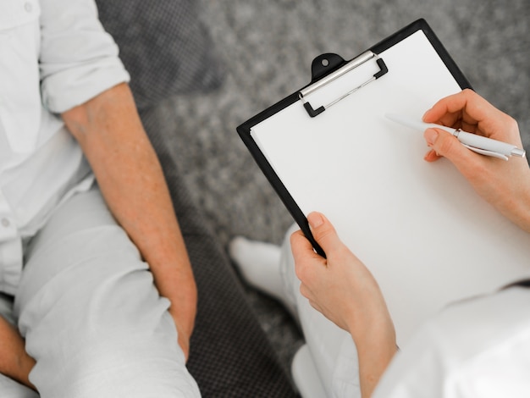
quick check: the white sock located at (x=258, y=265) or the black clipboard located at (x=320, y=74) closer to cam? The black clipboard, I think.
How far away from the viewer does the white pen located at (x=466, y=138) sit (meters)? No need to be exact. About 0.87 meters.
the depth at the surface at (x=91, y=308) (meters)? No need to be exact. It's roughly 0.98 meters from the lens.
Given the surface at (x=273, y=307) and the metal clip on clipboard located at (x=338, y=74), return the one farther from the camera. the surface at (x=273, y=307)
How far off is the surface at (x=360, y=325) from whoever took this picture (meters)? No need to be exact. It's 0.83 meters away.
